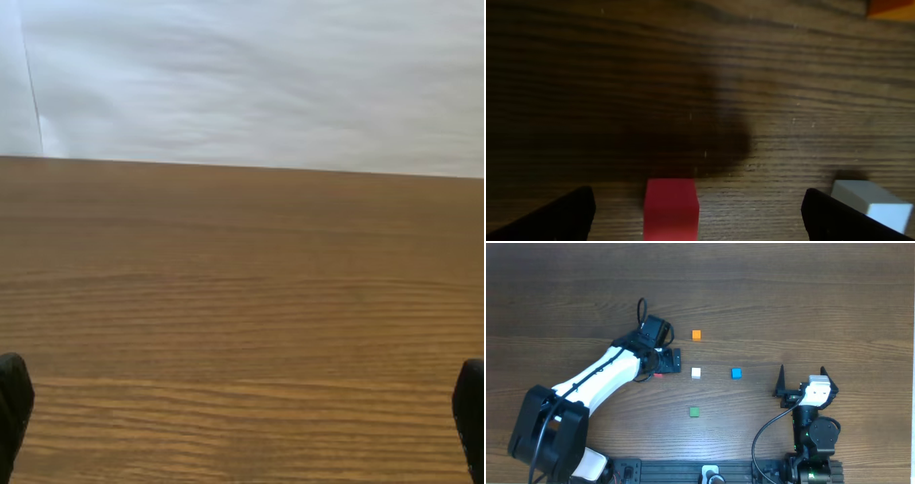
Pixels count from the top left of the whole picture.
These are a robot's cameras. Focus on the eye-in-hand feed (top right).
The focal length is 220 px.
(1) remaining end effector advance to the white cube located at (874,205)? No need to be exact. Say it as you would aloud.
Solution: two centimetres
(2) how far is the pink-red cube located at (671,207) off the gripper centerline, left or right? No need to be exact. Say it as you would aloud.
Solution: one centimetre to the left
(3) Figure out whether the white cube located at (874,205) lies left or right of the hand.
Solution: right
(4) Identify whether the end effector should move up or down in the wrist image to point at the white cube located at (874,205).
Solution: down
